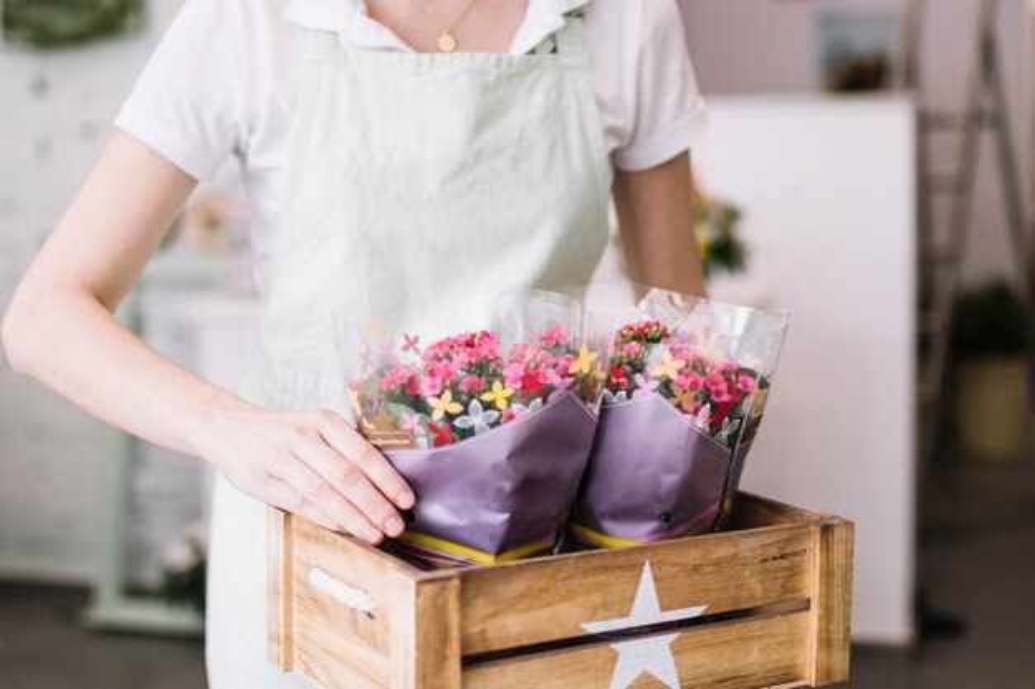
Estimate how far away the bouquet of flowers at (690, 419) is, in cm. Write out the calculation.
Edges: (691, 296), (630, 546)
Physical span ≈ 20.2 cm
Span in the image = sqrt((691 - 630)^2 + (546 - 296)^2) = 257 px
Focal length ≈ 1320 px
Depth = focal length * physical span / span in the image = 1320 * 20.2 / 257 = 103.8 cm
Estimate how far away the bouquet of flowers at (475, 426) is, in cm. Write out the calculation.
Edges: (336, 344), (611, 344)
Physical span ≈ 20.4 cm
Span in the image = 611 - 336 = 275 px
Depth = focal length * physical span / span in the image = 1320 * 20.4 / 275 = 97.9 cm
